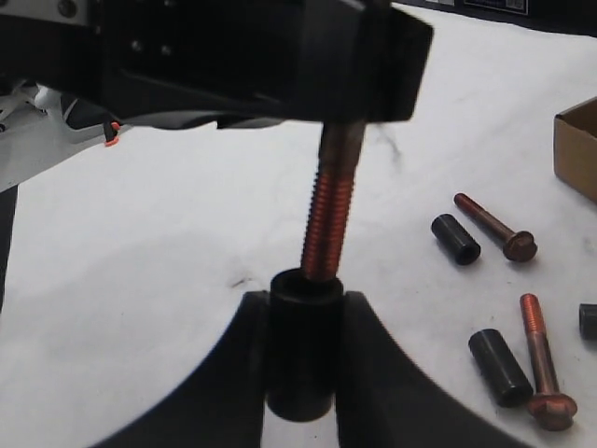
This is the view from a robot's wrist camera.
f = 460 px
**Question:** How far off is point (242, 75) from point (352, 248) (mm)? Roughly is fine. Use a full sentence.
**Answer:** The real-world distance between point (352, 248) and point (242, 75) is approximately 240 mm.

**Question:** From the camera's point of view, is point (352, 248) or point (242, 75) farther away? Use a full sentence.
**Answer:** When point (242, 75) and point (352, 248) are compared by camera distance, the farther is point (352, 248).

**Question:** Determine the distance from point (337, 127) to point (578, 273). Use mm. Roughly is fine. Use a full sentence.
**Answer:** The 3D distance between point (337, 127) and point (578, 273) comes to 245 mm.

